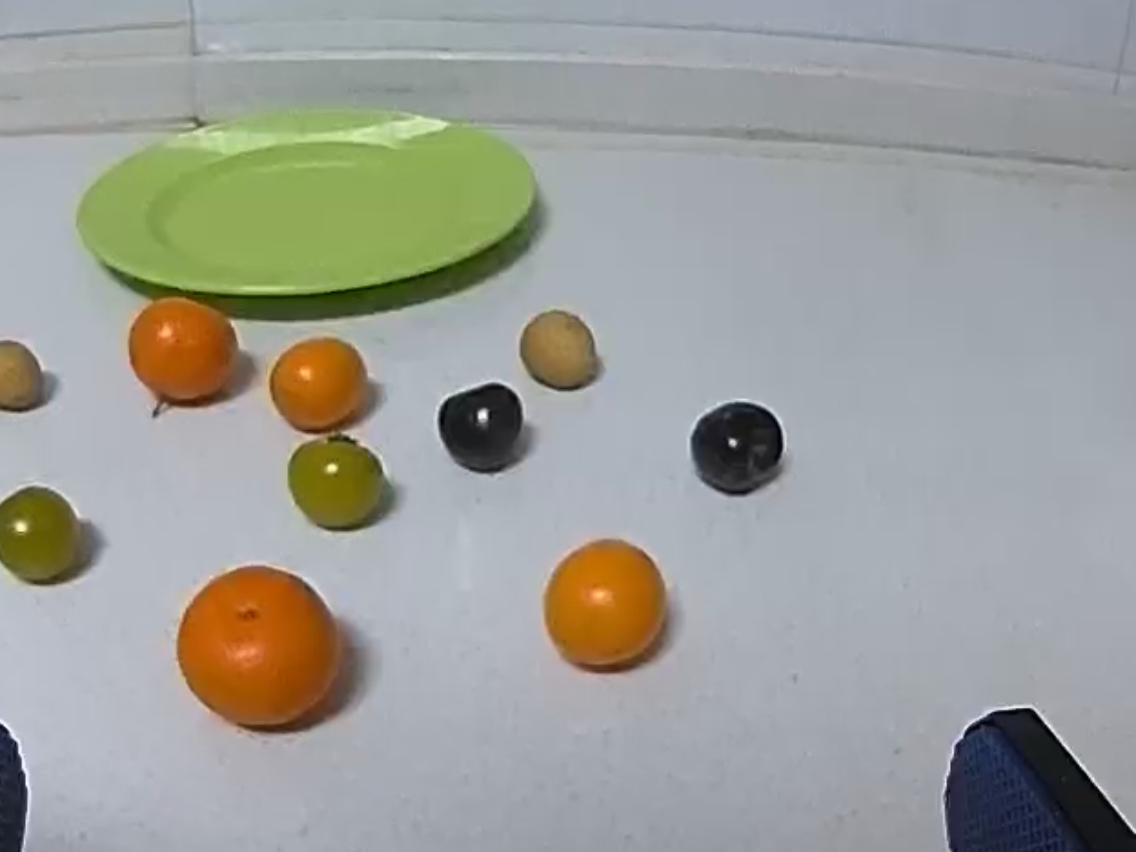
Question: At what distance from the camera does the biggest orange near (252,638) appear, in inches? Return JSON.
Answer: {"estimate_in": 10.2}

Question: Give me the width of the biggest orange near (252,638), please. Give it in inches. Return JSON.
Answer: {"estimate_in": 1.6}

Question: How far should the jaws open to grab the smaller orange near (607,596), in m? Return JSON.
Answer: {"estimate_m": 0.031}

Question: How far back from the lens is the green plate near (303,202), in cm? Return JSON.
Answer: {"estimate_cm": 54.1}

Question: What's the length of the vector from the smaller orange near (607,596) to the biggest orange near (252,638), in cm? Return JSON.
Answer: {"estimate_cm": 9.0}

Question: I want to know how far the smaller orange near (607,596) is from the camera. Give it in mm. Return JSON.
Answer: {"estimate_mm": 281}

